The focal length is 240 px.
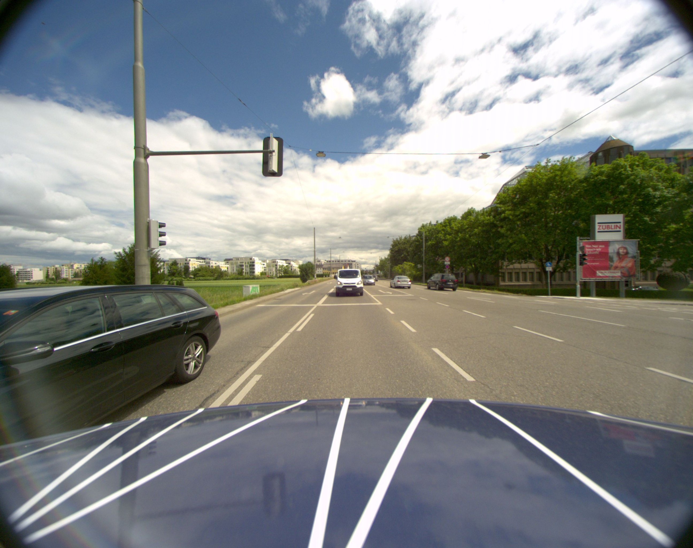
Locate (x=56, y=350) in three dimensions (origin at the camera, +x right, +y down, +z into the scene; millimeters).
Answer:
(-2876, 729, 2398)

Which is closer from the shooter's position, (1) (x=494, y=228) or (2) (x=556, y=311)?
(2) (x=556, y=311)

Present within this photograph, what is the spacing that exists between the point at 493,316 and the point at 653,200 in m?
23.9

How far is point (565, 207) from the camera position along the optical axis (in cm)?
2702

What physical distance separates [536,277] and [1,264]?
66433 millimetres

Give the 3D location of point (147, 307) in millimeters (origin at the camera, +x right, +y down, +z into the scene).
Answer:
(-2630, 403, 3201)

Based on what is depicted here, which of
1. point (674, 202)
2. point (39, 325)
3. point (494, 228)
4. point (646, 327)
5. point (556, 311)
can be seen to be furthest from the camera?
point (494, 228)

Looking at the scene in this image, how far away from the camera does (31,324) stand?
2.06m

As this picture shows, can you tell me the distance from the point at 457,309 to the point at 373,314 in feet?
13.4

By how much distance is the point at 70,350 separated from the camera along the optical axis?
2.38m

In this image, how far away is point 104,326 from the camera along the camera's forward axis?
8.60 feet

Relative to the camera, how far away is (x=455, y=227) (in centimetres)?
3753

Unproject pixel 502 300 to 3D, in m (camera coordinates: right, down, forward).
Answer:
(9.64, 1.51, 15.20)

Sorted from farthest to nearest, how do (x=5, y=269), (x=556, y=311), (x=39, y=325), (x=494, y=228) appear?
(x=494, y=228) → (x=5, y=269) → (x=556, y=311) → (x=39, y=325)

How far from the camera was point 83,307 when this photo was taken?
253 centimetres

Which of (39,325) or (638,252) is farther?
(638,252)

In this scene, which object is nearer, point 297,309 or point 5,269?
point 297,309

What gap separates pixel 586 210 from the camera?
867 inches

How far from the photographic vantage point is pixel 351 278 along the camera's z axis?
56.5 ft

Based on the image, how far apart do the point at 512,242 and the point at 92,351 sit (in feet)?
103

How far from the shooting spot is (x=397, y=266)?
76.4 meters

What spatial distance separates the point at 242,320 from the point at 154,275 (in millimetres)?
16323

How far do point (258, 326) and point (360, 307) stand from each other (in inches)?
218
